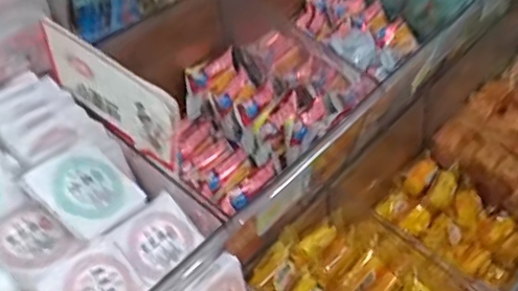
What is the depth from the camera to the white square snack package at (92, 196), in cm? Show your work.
Edge pixels: (48, 159), (117, 223)
Actual span across the line of sight: about 9.1 cm
Span in pixels = sqrt((117 - 48)^2 + (223 - 159)^2) = 94 px
Focal length: about 630 px
Depth = focal length * actual span / span in pixels = 630 * 9.1 / 94 = 61.0 cm
